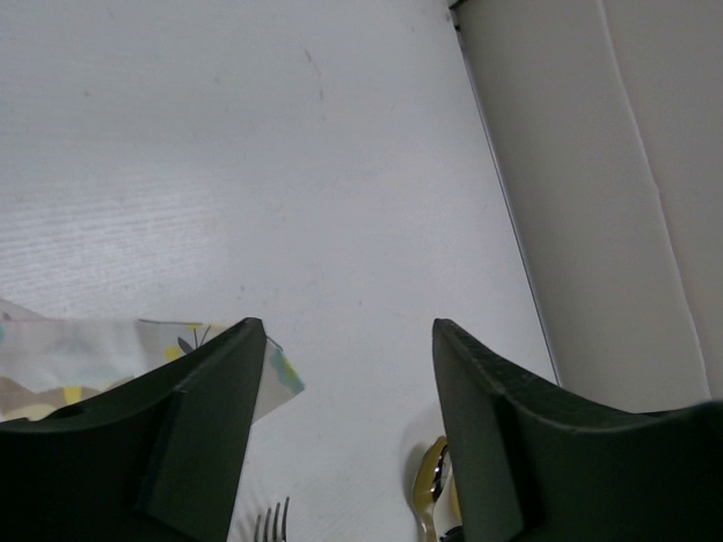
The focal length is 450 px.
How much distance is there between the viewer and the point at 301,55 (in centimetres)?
36.5

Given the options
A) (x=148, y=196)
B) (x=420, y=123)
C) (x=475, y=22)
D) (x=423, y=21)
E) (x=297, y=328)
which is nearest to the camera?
(x=148, y=196)

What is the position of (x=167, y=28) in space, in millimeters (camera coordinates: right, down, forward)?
(-123, -153, 287)

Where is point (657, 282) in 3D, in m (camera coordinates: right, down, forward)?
(0.343, 0.013, 0.519)

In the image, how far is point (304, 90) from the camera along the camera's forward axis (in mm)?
359

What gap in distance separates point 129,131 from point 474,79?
454mm

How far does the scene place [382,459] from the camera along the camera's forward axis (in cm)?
34.1

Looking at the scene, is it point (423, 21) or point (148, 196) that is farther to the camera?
point (423, 21)

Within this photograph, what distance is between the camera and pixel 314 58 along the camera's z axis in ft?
1.231

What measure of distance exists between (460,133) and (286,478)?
0.404 meters

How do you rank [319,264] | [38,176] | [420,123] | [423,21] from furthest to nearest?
[423,21] > [420,123] > [319,264] > [38,176]

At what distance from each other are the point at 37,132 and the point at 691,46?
1.880ft

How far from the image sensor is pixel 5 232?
0.209 m

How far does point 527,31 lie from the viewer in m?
0.562

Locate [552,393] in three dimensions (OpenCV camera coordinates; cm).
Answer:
(3.5, 2.3, 8.3)

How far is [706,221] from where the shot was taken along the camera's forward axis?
1.571 ft

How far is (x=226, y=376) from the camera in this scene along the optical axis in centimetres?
10.8

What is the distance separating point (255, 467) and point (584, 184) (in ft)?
1.619

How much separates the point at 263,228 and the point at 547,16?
466 mm

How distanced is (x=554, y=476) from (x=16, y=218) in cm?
25.0

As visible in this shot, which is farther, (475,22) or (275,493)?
(475,22)

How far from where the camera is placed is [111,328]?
0.760ft

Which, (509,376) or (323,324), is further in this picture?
(323,324)
